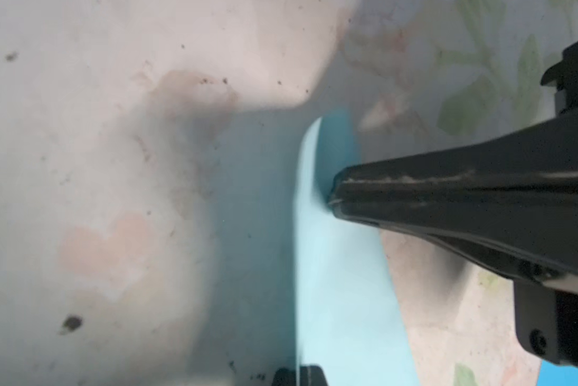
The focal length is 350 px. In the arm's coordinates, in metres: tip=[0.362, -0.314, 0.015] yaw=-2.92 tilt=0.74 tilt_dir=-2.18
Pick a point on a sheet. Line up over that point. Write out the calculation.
Sheet: at (344, 303)
Spot straight below the gripper: (294, 367)
Gap right in the image ≈ 0.018 m
Gap up in the image ≈ 0.013 m
Image right, in the arm's axes = (cos(yaw), sin(yaw)) = (cos(-2.92), sin(-2.92)) = (-0.976, -0.220)
Image up, in the arm's axes = (-sin(yaw), cos(yaw)) = (0.220, -0.976)
Move = gap right · image right + gap up · image up = 0.018 · (-0.976, -0.220) + 0.013 · (0.220, -0.976) = (-0.015, -0.017) m
New position = tip + move = (0.362, -0.314) + (-0.015, -0.017) = (0.347, -0.331) m
Length of the move = √((-0.015)² + (-0.017)²) = 0.023 m
Already lined up (within 0.02 m)? 0.023 ≥ 0.02, so no
